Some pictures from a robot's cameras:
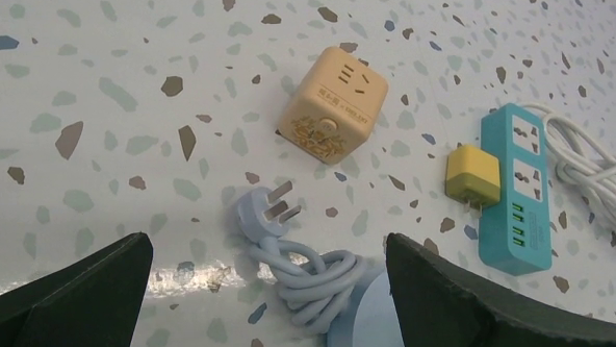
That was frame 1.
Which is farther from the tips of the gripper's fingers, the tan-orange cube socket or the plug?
the tan-orange cube socket
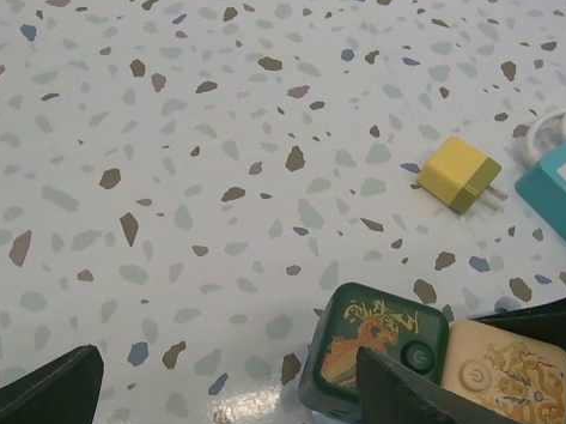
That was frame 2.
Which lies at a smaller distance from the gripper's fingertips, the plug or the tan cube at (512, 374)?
the tan cube
